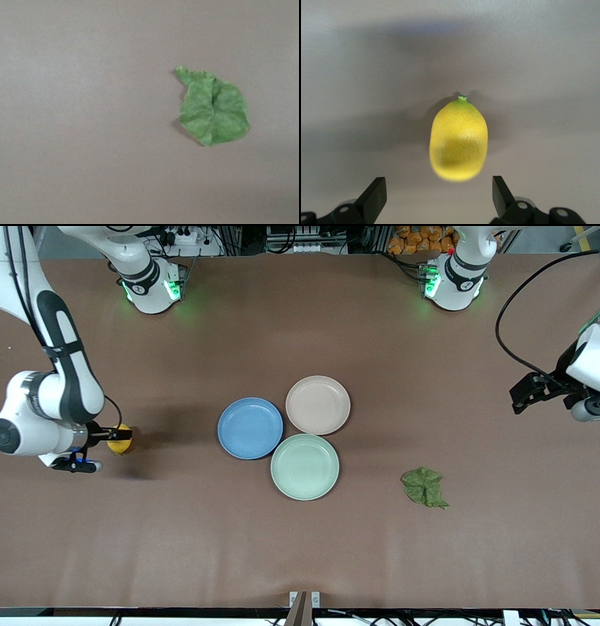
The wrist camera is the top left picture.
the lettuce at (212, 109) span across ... 10 cm
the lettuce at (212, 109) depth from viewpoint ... 58 cm
